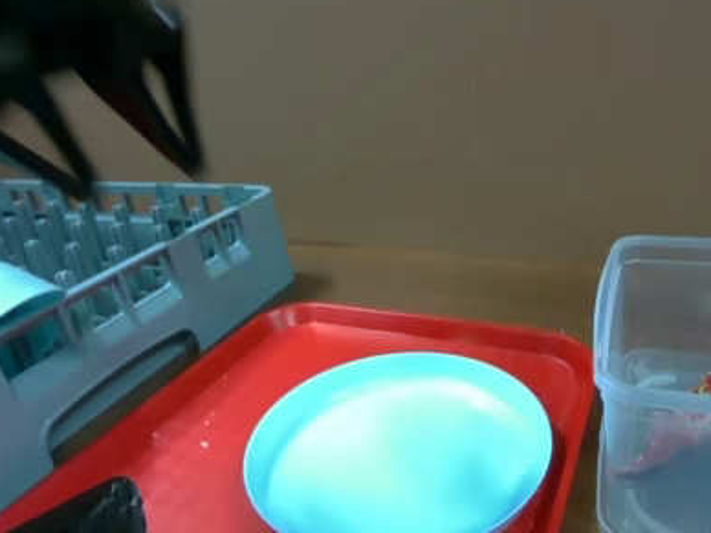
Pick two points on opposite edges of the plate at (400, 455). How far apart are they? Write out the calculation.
Physical size: about 18.0 cm
Opposite edges: (244, 477), (550, 446)
Size in pixels = sqrt((550 - 244)^2 + (477 - 446)^2) = 308 px
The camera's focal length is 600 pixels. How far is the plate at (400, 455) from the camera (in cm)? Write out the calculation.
Distance from the camera = focal length * physical size / size in pixels = 600 * 18.0 / 308 = 35.1 cm
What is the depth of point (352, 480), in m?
0.35
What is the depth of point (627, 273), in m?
0.39
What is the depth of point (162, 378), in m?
0.48
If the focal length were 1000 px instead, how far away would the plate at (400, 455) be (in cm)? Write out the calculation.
Distance from the camera = focal length * physical size / size in pixels = 1000 * 18.0 / 308 = 58.4 cm
